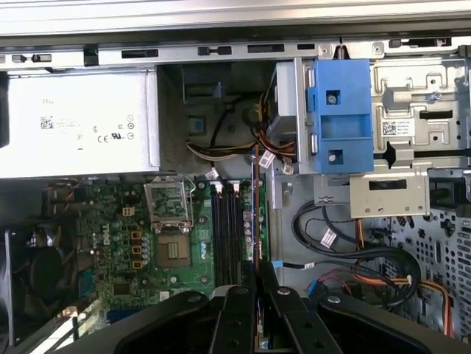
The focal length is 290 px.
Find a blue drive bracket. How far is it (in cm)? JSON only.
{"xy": [339, 99], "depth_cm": 21.1}
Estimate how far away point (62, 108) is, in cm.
22.1
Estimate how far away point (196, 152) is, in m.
0.352
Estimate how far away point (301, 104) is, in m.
0.213
